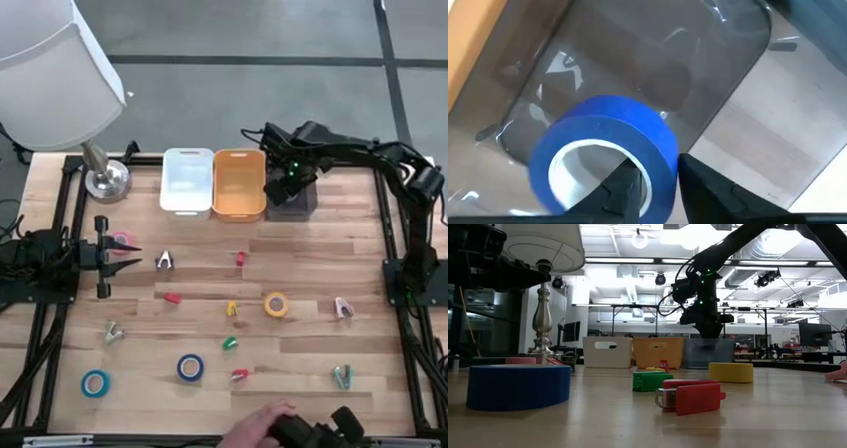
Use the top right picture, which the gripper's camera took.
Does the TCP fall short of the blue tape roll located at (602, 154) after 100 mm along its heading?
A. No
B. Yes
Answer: A
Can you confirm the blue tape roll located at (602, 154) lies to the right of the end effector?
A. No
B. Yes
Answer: A
